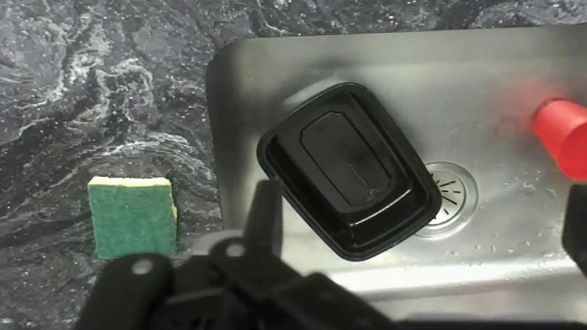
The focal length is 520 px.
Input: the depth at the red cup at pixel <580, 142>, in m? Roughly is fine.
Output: 0.54 metres
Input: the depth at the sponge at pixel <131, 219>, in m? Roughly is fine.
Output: 0.49 metres
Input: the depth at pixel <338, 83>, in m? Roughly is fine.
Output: 0.55 metres
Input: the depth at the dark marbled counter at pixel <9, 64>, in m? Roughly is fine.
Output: 0.43 metres
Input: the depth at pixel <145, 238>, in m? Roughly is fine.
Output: 0.50 metres
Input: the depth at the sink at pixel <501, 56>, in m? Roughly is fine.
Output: 0.58 metres
